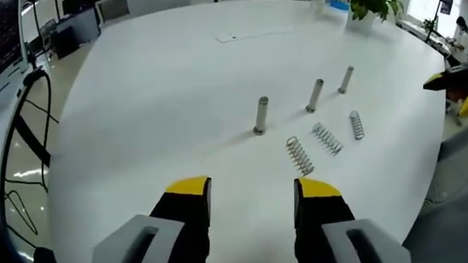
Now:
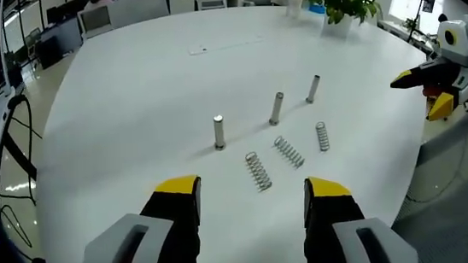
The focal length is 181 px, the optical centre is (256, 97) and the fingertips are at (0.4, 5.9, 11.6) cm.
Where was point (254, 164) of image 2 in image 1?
[295, 149]
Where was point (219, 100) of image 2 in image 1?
[251, 87]
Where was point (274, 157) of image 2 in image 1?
[313, 143]
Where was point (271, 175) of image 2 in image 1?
[312, 160]
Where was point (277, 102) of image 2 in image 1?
[317, 88]
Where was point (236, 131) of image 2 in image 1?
[275, 116]
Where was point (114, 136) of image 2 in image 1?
[138, 121]
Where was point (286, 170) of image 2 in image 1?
[325, 156]
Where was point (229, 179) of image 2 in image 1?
[270, 164]
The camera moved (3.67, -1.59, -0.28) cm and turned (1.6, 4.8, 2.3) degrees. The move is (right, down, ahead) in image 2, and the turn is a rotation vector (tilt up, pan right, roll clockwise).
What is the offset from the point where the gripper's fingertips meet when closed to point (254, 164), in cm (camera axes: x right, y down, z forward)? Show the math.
Match in image 1: (295, 149)
Lens distortion: small
With the camera's turn undone = (295, 149) rotated by (-1.6, -4.8, -2.3) degrees = (282, 152)
Disparity in x = 282 - 254 = 28 px
Pixels from centre = 282 - 256 = 26 px
Depth = (focal length * move right - pixels from centre * move ahead) / disparity = (181 * 3.67 - 26 * (-0.28)) / 28 = (664.27 - (-7.28)) / 28 = 671.55 / 28 = 24.0 cm
Right of the camera: about -0.3 cm
Down from the camera: about 9.4 cm
From the fingertips = (right, down, depth) - fingertips = (-0.3, 9.4, 24.0) - (0.4, 5.9, 11.6) = (-0.7, 3.5, 12.4) cm
Is that point where the fingertips would close? no
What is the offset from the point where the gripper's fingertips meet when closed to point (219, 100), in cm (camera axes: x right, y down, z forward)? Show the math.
Match in image 1: (251, 87)
Lens distortion: too large to triangulate
Estimated depth: about 33.1 cm
Right of the camera = (x - centre x) * depth / focal length = (219 - 256) * 33.1 / 181 = -6.8 cm
Down from the camera = (y - centre y) * depth / focal length = (100 - 97) * 33.1 / 181 = 0.5 cm
From the fingertips = (right, down, depth) - fingertips = (-6.8, 0.5, 33.1) - (0.4, 5.9, 11.6) = (-7.2, -5.4, 21.5) cm
Is that point where the fingertips would close? no
